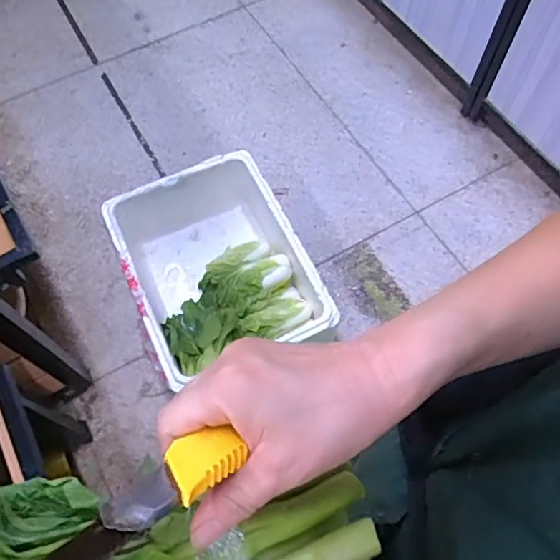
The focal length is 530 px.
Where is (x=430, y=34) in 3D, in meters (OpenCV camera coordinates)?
(0.545, -0.889, 1.916)

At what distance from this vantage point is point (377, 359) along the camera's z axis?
0.24 m

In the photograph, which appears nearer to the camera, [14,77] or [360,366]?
[360,366]

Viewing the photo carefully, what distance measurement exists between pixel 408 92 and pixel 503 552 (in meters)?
1.97

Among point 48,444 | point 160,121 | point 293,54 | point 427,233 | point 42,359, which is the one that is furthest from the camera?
point 293,54

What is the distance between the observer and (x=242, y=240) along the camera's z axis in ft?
5.43

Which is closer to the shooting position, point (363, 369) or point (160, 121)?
point (363, 369)

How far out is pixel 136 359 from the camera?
4.906 feet

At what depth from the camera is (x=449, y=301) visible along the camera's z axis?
0.866 ft

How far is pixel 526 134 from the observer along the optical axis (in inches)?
71.59

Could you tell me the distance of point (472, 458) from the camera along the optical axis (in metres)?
0.35

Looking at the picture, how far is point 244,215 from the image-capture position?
5.386ft

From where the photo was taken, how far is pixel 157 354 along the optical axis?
4.045 ft

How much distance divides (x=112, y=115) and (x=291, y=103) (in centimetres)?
64.6

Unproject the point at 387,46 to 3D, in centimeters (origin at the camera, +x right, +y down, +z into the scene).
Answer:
(42.8, -93.5, 212.0)

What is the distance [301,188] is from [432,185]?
0.45 meters

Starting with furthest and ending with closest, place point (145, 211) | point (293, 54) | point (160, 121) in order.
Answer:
point (293, 54), point (160, 121), point (145, 211)

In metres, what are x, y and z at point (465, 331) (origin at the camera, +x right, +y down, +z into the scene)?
(0.087, 0.024, 0.248)

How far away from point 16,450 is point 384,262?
1.15 m

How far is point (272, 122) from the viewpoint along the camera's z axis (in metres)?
1.87

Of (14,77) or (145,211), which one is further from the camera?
(14,77)

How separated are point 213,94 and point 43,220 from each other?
29.80 inches

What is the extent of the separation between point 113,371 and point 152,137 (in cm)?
83.6
